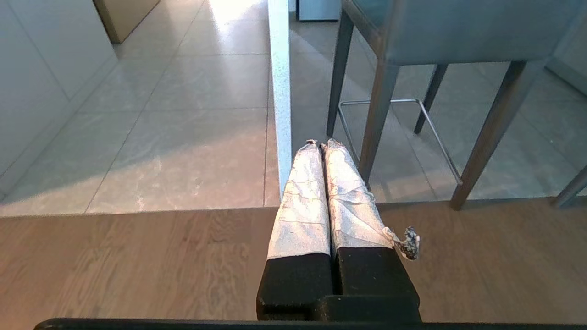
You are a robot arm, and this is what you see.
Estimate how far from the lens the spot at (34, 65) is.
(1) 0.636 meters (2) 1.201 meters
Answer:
2
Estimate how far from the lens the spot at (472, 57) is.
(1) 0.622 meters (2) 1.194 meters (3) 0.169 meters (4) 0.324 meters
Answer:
1
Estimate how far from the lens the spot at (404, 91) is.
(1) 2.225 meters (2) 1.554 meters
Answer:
2
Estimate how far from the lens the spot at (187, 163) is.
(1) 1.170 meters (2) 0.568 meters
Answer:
1
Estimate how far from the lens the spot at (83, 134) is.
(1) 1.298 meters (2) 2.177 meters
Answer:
1
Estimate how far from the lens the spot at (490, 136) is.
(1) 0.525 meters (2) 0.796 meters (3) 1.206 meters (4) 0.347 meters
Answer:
2
